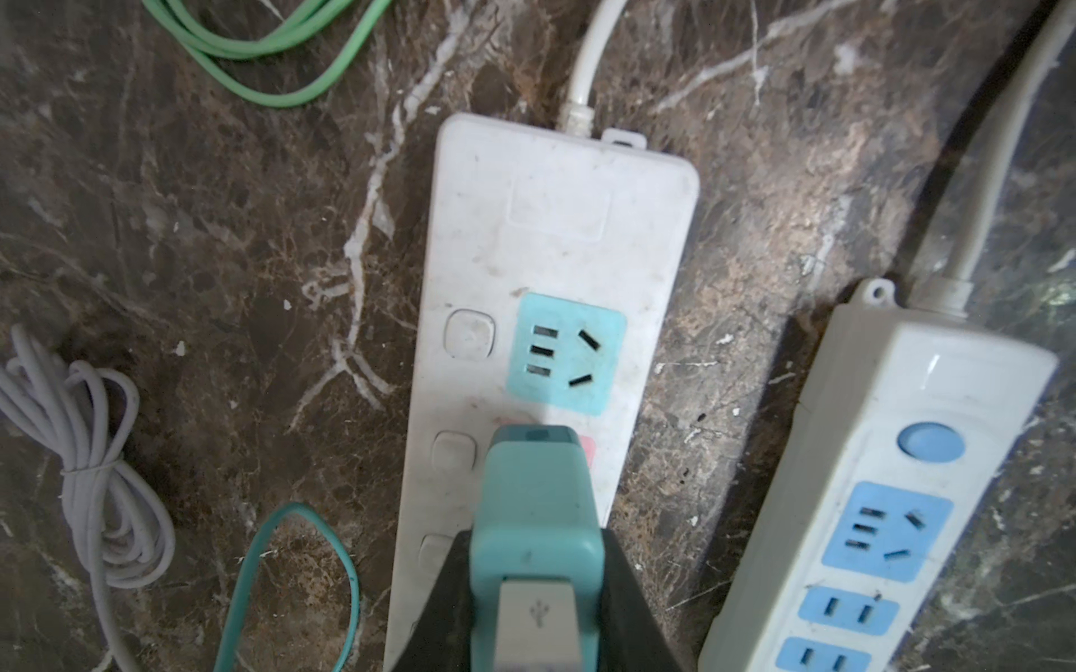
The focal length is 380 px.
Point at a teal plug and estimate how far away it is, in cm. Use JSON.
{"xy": [536, 537], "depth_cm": 7.0}
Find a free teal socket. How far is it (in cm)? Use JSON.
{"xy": [569, 337], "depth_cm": 12.1}
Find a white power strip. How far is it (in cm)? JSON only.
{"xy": [921, 390], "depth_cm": 11.8}
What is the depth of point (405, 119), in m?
0.137
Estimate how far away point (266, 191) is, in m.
0.147
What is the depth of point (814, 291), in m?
0.140
